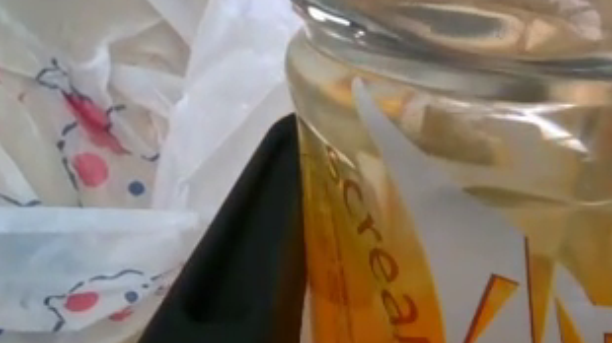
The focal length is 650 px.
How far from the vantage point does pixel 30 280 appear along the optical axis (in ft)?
0.748

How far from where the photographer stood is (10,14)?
0.342 metres

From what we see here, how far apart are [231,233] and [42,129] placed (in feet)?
0.812

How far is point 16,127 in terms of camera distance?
29.8cm

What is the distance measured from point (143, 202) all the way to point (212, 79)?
0.073 meters

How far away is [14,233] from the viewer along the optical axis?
0.234m

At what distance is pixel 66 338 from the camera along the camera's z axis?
9.03 inches

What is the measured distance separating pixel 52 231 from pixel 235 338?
0.593 feet

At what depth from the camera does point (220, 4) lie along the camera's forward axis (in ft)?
1.177

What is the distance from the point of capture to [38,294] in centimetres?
22.8

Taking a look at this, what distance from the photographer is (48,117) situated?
0.322m

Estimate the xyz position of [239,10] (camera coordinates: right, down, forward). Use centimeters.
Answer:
(-3.3, -8.5, 35.0)

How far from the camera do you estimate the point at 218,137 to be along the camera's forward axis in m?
0.330

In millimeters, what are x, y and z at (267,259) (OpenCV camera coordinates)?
(-5, 12, 88)

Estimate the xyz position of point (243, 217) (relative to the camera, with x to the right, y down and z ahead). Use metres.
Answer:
(-0.008, 0.007, 0.095)
